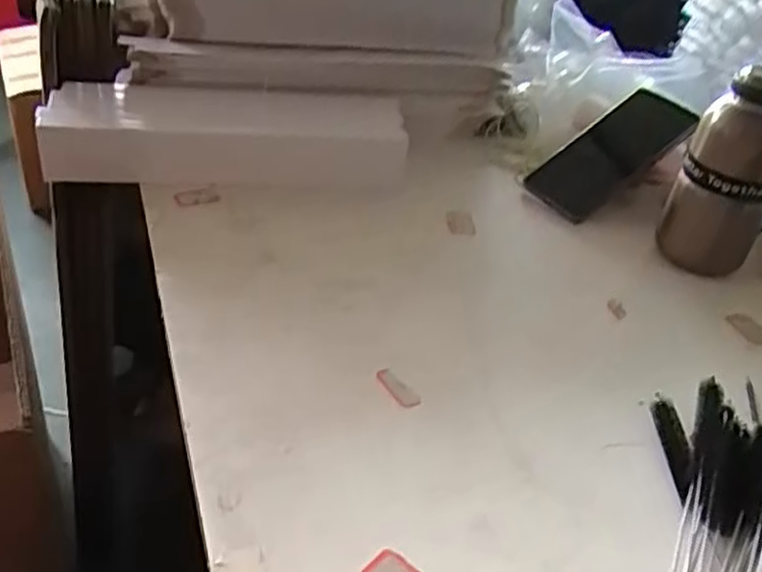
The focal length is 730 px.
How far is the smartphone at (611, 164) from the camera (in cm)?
69.3
